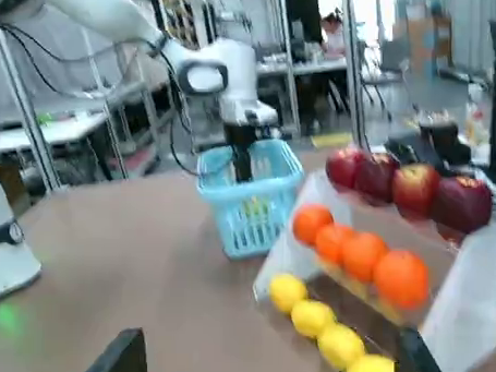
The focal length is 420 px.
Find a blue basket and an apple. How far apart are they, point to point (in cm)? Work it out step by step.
Blue basket: pixel (250, 211), depth ≈ 87.6 cm
Apple: pixel (415, 181), depth ≈ 59.6 cm
Gap in the image plane ≈ 27.2 cm
Depth gap = 87.6 - 59.6 = 28.0 cm
Distance = √(gap in the image plane² + depth gap²) = √(27.2² + 28.0²) = 39.0 cm
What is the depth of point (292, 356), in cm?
65.3
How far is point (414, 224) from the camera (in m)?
0.61
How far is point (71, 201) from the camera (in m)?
1.40
